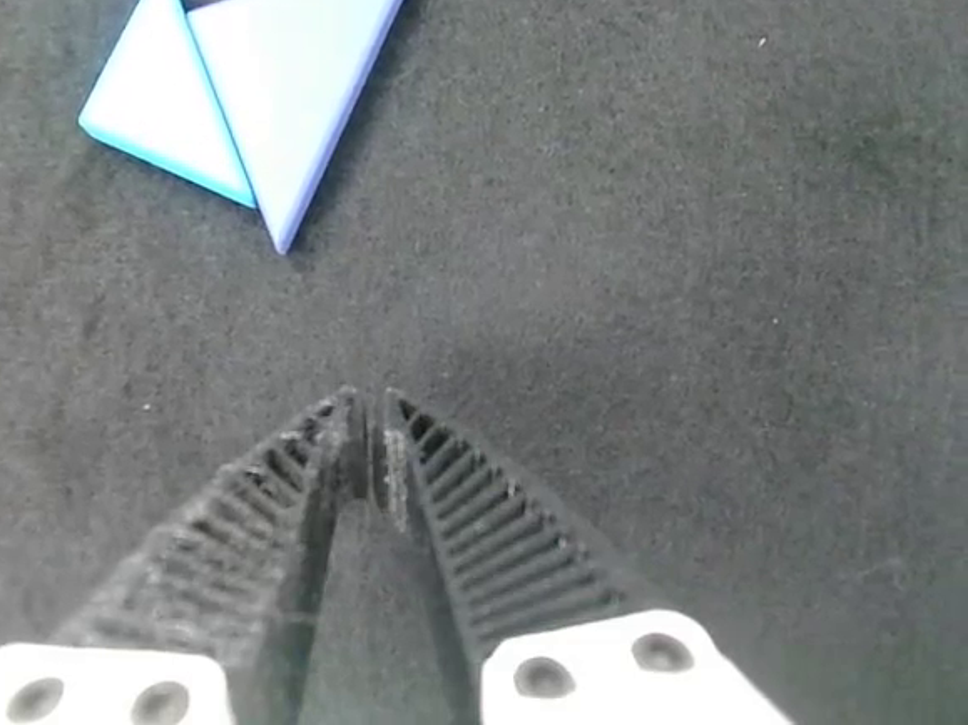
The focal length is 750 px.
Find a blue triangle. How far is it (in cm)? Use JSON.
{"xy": [159, 91], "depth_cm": 14.2}
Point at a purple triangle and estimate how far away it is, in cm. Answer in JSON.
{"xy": [308, 64], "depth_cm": 14.5}
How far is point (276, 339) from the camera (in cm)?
14.9
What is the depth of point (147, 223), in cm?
14.9
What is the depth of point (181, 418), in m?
0.145
